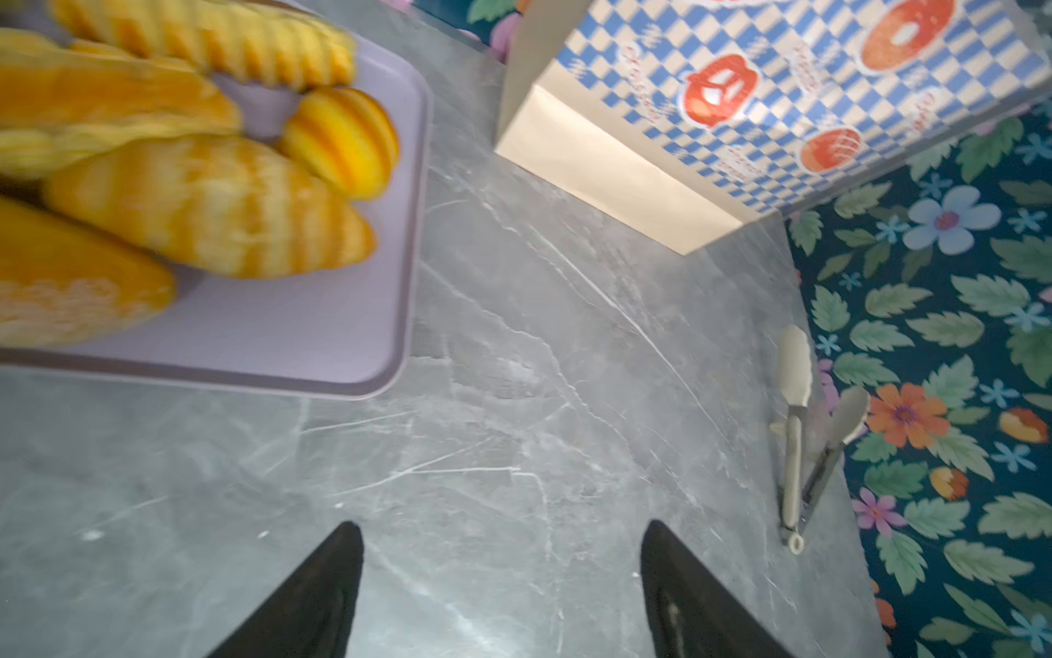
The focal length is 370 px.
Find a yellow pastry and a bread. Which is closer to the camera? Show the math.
Yellow pastry: at (341, 135), depth ≈ 23.3 cm
Bread: at (206, 199), depth ≈ 17.4 cm
Depths: 17.4 < 23.3
Closer: bread
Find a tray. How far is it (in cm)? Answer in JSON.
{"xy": [312, 334], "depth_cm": 24.2}
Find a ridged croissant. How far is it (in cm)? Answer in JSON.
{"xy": [275, 46], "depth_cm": 22.1}
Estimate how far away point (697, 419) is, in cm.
41.0
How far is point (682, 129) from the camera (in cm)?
29.9
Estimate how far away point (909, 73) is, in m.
0.252
